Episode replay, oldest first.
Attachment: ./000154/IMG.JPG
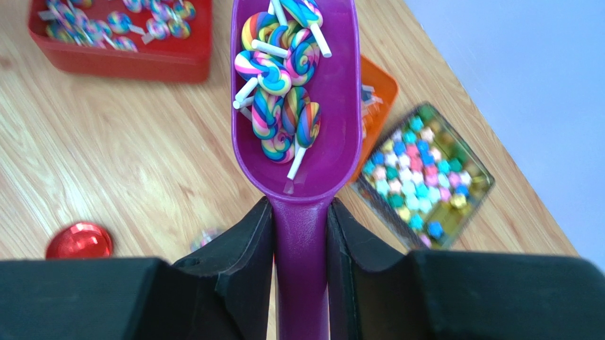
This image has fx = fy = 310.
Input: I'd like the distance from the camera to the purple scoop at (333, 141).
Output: 12.7 centimetres.
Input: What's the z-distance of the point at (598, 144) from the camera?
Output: 44.2 centimetres.
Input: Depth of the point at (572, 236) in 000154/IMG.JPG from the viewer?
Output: 55.2 centimetres.
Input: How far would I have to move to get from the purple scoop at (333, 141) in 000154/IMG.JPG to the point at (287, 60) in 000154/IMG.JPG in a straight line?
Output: 3.7 centimetres.
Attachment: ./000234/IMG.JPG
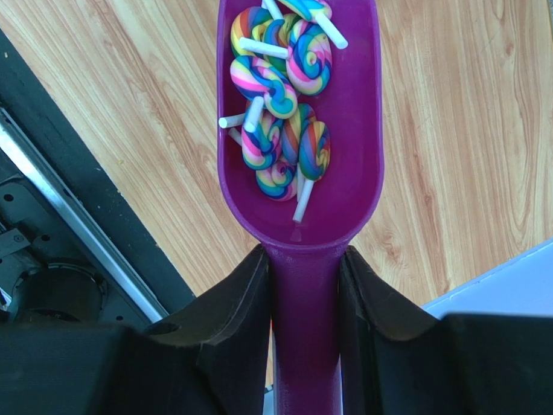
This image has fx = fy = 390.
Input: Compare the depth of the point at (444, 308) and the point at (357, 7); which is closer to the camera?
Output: The point at (357, 7).
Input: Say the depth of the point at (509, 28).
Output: 33.5 centimetres.
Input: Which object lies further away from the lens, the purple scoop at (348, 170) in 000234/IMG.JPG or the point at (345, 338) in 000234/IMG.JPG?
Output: The purple scoop at (348, 170) in 000234/IMG.JPG.
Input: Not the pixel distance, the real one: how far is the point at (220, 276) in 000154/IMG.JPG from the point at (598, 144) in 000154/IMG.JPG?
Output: 59.9 centimetres.
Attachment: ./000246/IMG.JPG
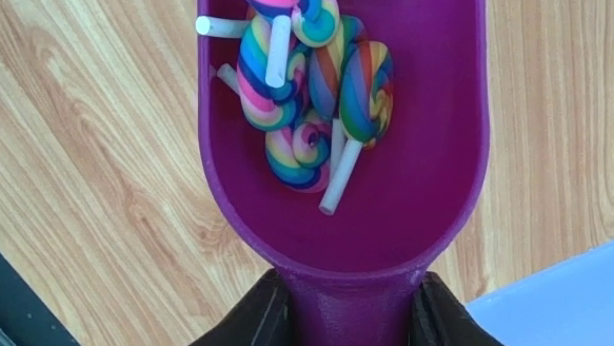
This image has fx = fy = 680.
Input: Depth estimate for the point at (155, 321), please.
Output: 42.2 centimetres.
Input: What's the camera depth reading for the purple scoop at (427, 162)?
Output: 12.0 centimetres.
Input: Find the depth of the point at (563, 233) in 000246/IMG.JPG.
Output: 48.3 centimetres.
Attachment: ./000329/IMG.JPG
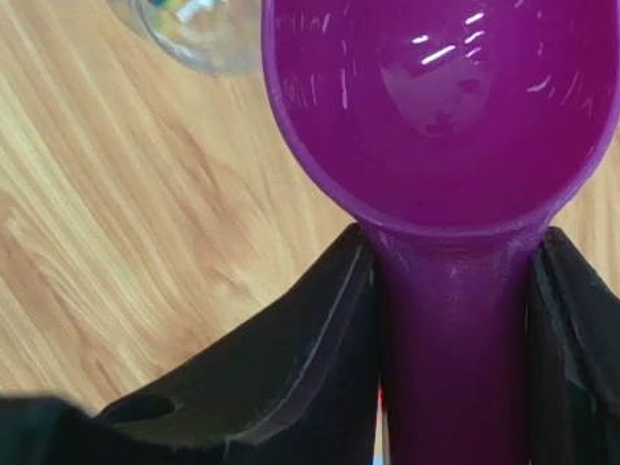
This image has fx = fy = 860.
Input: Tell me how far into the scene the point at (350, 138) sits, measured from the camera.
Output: 11.5 centimetres.
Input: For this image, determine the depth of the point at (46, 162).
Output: 41.9 centimetres.
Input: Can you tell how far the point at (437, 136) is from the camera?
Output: 11.3 centimetres.
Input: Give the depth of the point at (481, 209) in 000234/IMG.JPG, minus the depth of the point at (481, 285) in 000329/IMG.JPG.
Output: 31.0 centimetres.
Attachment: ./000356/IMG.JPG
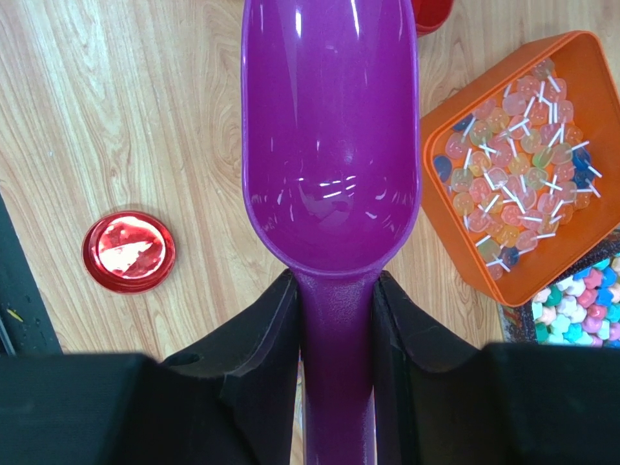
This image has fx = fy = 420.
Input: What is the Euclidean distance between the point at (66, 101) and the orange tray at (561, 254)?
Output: 44.3 centimetres.
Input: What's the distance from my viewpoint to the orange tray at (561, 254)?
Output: 39.4 centimetres.
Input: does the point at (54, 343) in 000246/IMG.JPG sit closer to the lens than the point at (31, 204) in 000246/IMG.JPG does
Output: No.
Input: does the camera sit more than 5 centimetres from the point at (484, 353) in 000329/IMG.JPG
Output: Yes.
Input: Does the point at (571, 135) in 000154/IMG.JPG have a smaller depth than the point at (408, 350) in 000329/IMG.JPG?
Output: No.
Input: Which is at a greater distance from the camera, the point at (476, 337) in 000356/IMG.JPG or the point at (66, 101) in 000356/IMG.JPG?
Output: The point at (476, 337) in 000356/IMG.JPG.
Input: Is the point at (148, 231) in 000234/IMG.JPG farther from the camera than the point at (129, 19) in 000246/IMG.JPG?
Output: Yes.
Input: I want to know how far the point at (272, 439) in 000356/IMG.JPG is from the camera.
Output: 8.0 centimetres.
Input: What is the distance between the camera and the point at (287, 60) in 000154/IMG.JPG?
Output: 11.7 centimetres.
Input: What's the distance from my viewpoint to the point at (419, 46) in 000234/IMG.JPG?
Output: 32.6 centimetres.
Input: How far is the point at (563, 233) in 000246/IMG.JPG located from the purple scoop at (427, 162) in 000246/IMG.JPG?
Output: 40.2 centimetres.
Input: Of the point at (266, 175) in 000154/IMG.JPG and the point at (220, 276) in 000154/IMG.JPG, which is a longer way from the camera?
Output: The point at (266, 175) in 000154/IMG.JPG.
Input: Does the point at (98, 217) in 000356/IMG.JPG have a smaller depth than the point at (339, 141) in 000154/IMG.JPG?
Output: No.
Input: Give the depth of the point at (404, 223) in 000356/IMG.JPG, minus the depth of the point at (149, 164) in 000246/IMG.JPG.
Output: -23.6 centimetres.
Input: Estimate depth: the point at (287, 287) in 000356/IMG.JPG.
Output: 12.2 centimetres.
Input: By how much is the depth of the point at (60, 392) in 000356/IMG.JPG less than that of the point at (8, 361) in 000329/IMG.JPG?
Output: 43.7 centimetres.
